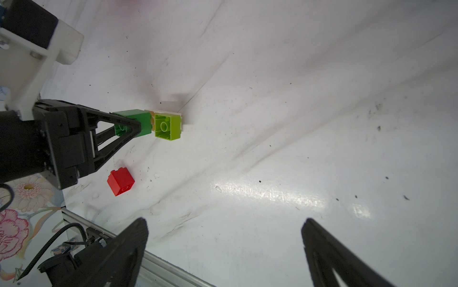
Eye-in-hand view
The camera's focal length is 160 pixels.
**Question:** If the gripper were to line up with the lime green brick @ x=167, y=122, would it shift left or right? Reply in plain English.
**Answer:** The lime green brick @ x=167, y=122 lies to the gripper's left.

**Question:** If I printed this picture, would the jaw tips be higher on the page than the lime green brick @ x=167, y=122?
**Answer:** No.

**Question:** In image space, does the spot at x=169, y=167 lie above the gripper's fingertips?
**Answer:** Yes.

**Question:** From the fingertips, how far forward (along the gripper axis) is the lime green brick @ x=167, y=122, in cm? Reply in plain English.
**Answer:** Along the gripper's pointing direction, the lime green brick @ x=167, y=122 lies ahead of the fingertips by 14.5 cm.

